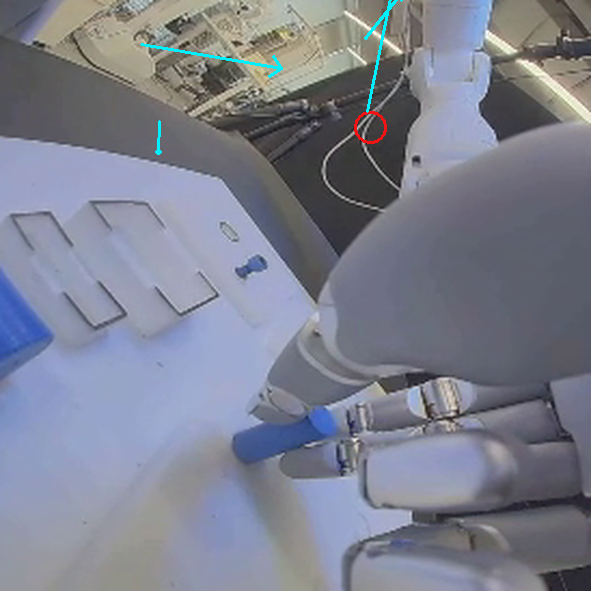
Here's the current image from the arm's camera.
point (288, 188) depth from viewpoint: 70.5 cm.
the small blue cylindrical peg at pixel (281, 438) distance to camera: 12.1 cm.
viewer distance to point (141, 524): 8.1 cm.
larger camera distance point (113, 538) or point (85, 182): Point (85, 182).
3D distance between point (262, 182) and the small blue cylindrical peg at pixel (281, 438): 49.0 cm.
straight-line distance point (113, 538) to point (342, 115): 83.2 cm.
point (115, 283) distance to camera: 12.7 cm.
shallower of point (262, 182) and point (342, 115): Point (262, 182).
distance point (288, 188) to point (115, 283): 63.4 cm.
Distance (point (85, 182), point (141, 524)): 18.2 cm.
